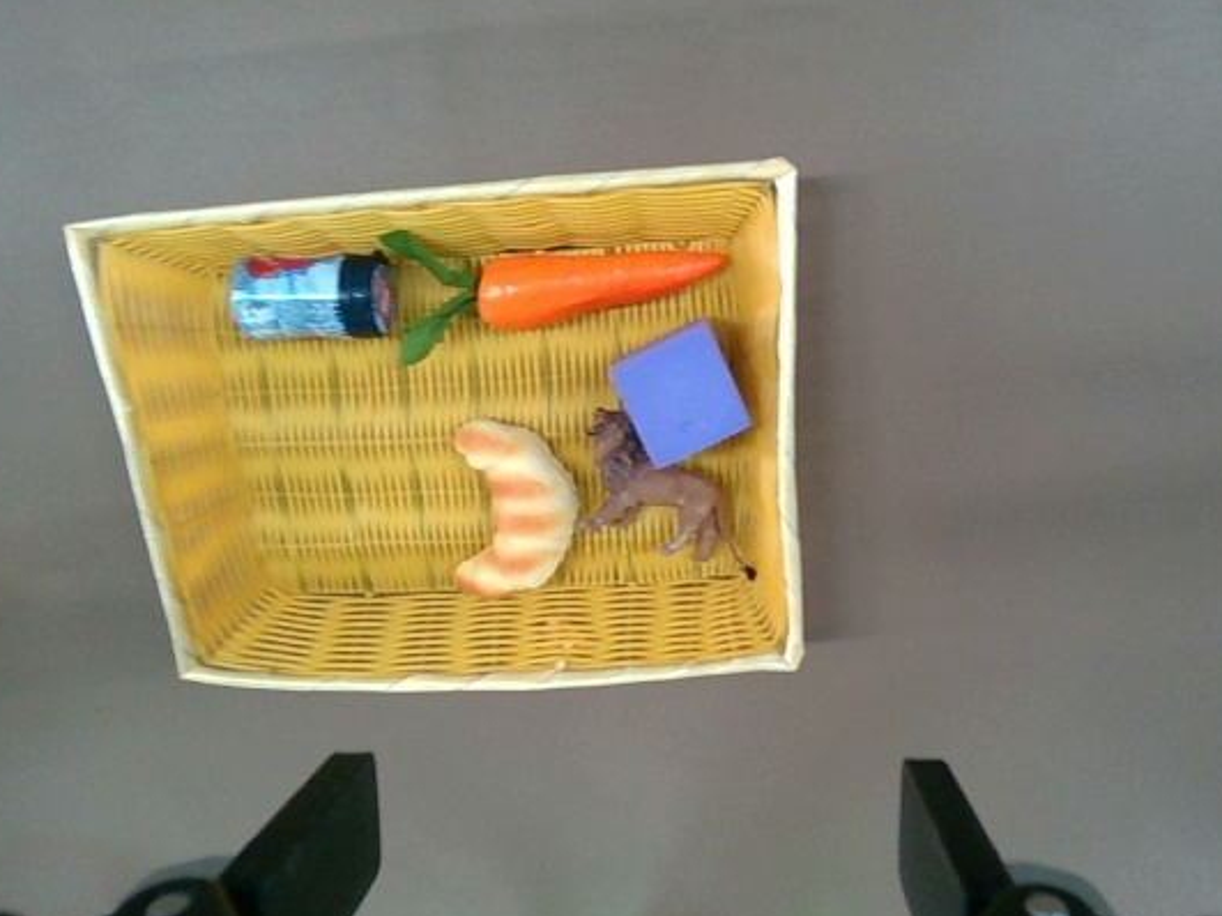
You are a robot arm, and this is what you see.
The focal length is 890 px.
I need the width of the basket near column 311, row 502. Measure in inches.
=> Best guess: 15.1 in.
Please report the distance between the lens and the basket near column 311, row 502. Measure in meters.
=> About 0.579 m.
